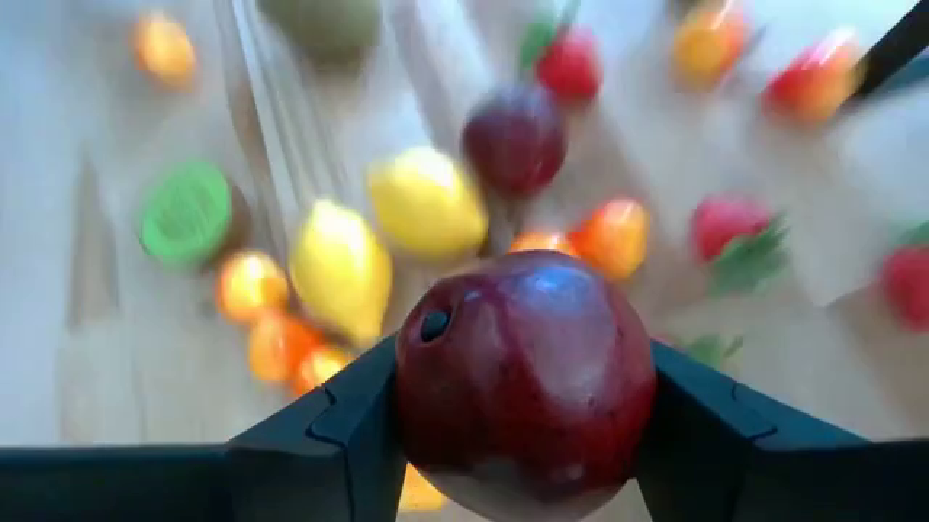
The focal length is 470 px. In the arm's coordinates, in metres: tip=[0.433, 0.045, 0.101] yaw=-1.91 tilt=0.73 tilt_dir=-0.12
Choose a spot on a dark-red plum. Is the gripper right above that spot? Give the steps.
Dark-red plum: at (524, 379)
Spot straight below the gripper: (520, 341)
Gap right in the picture ≈ 0.005 m
Gap up in the picture ≈ -0.013 m
Picture right, in the arm's axes = (cos(yaw), sin(yaw)) = (cos(-1.91), sin(-1.91)) = (-0.333, -0.943)
Picture up, in the arm's axes = (-sin(yaw), cos(yaw)) = (0.943, -0.333)
Move = gap right · picture right + gap up · picture up = 0.005 · (-0.333, -0.943) + (-0.013) · (0.943, -0.333) = (-0.014, 0.000) m
New position = tip + move = (0.433, 0.045) + (-0.014, 0.000) = (0.419, 0.045) m
Distance to move = √((-0.014)² + 0.000²) = 0.014 m
Lined up (within 0.02 m)? 0.014 < 0.02, so yes
